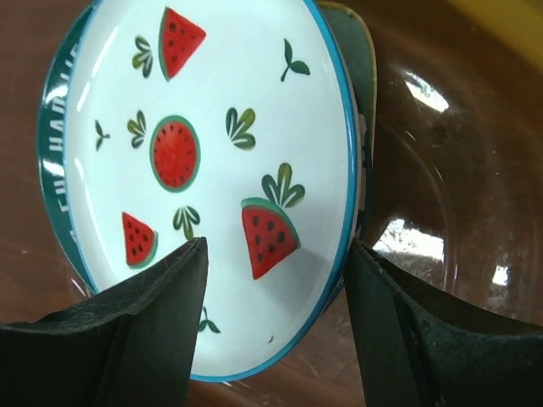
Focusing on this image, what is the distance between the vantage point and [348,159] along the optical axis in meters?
0.14

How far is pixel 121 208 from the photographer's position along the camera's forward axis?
236mm

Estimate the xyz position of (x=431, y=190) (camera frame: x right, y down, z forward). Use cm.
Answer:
(8.8, -0.7, 20.8)

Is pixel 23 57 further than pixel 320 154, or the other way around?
pixel 23 57

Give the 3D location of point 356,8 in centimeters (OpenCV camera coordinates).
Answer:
(4.3, -9.9, 19.0)

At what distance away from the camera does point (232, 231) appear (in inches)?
7.34

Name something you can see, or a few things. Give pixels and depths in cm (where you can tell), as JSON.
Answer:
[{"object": "watermelon plate", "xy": [220, 135], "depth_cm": 18.8}, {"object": "clear plastic bin", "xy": [444, 203]}, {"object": "dark-green lettered plate", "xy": [52, 154], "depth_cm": 24.5}]

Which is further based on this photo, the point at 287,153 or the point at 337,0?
the point at 337,0

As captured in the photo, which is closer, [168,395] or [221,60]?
[168,395]

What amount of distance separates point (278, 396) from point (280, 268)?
0.16 metres

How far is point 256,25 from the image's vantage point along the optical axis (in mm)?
167

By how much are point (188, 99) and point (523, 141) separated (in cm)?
16.9

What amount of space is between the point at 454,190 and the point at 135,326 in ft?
0.59

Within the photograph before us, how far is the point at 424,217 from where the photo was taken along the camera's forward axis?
212 millimetres

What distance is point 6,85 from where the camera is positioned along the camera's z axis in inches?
14.25

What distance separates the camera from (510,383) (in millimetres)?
48

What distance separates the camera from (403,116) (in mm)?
206

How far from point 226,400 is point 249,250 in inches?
7.35
